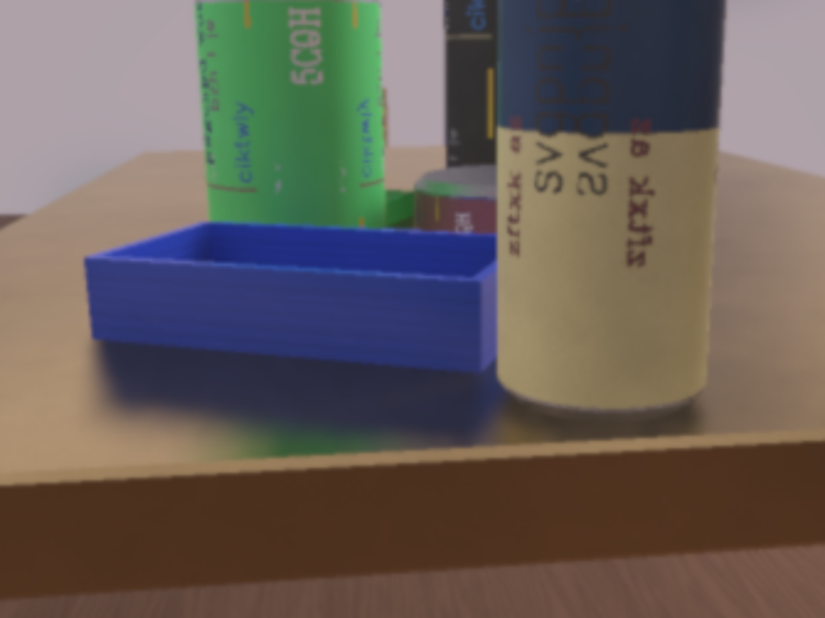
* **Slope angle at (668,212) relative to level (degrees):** 90 deg
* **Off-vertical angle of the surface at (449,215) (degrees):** 0 deg
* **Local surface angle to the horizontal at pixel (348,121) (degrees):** 90 deg
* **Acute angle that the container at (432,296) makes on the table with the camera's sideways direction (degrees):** 20 deg
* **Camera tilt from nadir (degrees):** 76 deg
